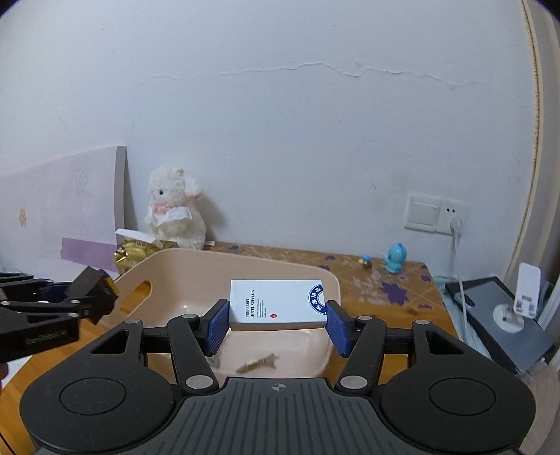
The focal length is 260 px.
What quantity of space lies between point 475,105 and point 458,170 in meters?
0.18

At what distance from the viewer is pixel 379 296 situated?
1.608 ft

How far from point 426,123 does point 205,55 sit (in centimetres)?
55.4

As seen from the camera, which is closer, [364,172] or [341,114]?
[341,114]

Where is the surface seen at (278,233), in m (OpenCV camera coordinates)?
(-0.004, -0.030, 0.671)

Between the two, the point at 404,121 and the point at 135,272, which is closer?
the point at 135,272

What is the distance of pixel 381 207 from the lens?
58.8 centimetres

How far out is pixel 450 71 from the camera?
0.41 m

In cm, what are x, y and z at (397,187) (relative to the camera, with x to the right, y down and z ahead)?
(27.6, -13.6, 56.0)

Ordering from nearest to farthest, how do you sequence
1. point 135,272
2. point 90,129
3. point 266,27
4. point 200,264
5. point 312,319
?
point 312,319
point 135,272
point 200,264
point 266,27
point 90,129

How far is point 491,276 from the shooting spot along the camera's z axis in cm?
58.7

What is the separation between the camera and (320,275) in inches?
14.21

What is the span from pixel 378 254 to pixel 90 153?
2.977 ft

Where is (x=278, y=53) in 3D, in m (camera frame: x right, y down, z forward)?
(-0.003, -0.439, 0.480)

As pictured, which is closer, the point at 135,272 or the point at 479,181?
the point at 135,272

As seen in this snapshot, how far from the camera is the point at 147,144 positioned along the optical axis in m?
0.63

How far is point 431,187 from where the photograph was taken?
540 mm

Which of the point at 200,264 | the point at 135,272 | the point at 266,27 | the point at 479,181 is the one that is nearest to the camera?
the point at 135,272

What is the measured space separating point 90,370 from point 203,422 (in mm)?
37

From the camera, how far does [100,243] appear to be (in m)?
0.68

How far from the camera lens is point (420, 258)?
2.030 feet

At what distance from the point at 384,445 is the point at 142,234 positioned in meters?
0.57

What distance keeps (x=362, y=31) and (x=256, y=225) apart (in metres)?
0.56
